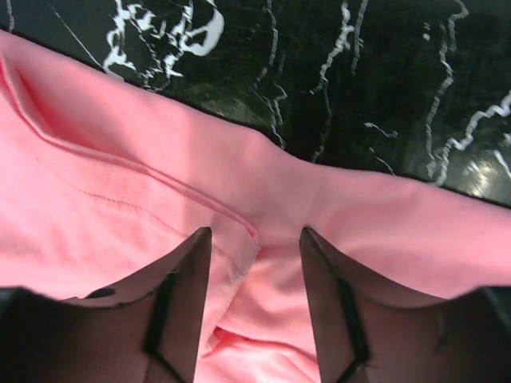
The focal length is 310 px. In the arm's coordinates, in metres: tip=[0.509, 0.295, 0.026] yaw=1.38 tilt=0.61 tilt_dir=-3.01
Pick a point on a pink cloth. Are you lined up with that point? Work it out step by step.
Pink cloth: at (114, 171)
Spot straight below the gripper: (254, 235)
Offset right in the image ≈ -0.069 m
Offset up in the image ≈ 0.029 m
Image right, in the arm's axes = (cos(yaw), sin(yaw)) = (cos(1.38), sin(1.38)) = (0.190, 0.982)
Image up, in the arm's axes = (-sin(yaw), cos(yaw)) = (-0.982, 0.190)
Move = offset right × image right + offset up × image up = -0.069 × (0.190, 0.982) + 0.029 × (-0.982, 0.190) = (-0.042, -0.062) m
Target = tip + move = (0.509, 0.295) + (-0.042, -0.062) = (0.467, 0.233) m
Length of the move = √((-0.042)² + (-0.062)²) = 0.075 m
Lined up (within 0.02 m)? 0.075 ≥ 0.02, so no
